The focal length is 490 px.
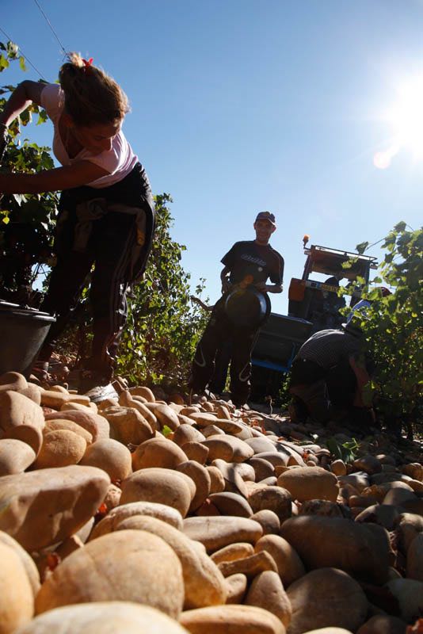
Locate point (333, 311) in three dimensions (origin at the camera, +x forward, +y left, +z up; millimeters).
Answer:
(8906, -2211, 108)

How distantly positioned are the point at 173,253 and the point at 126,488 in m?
4.74

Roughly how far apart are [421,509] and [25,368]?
181 cm

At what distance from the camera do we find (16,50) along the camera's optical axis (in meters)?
2.81

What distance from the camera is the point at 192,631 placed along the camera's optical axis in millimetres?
840

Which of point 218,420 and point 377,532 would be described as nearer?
point 377,532

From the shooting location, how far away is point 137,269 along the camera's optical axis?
292cm

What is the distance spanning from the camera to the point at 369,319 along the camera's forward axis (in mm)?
4496

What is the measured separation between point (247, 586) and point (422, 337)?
3.26 m

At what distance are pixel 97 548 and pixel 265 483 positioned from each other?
125cm

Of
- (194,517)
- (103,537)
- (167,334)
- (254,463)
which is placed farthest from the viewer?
(167,334)

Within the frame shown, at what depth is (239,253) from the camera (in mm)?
5016

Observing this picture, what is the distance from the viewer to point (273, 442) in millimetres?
2740

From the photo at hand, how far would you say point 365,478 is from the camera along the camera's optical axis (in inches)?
99.2

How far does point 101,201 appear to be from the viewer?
8.93ft

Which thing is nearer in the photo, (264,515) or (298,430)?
(264,515)

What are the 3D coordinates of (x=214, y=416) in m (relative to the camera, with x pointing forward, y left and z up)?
(2.73, -0.02, -0.55)

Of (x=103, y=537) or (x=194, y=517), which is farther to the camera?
(x=194, y=517)

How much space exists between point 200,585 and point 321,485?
1049 mm

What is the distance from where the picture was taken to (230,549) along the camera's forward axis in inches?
48.7

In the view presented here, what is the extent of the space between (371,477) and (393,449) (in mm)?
1697

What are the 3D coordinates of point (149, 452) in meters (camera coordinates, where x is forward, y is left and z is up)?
(1.67, 0.21, -0.46)

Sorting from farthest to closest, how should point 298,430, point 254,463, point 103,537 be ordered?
point 298,430 > point 254,463 > point 103,537
